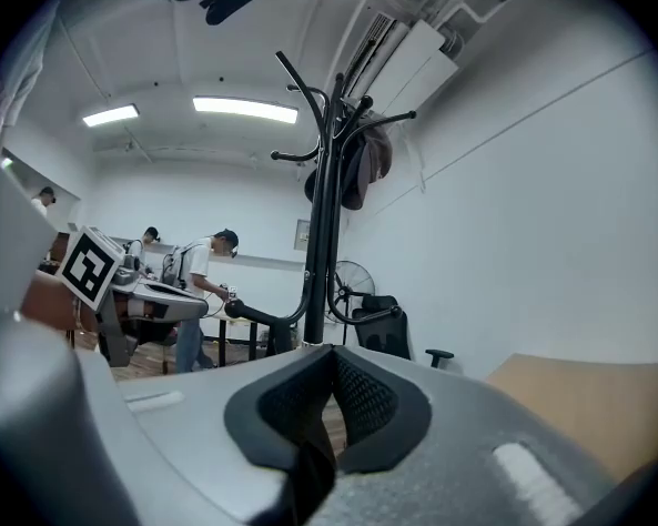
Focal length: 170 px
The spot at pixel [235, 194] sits 95.1 inches from the camera.
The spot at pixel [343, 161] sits 12.1 inches from the camera.
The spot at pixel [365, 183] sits 14.2 inches from the camera.
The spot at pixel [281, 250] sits 103.1 inches from the camera.
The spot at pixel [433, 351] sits 38.9 inches from the camera.
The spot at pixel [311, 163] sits 95.6 inches from the camera.
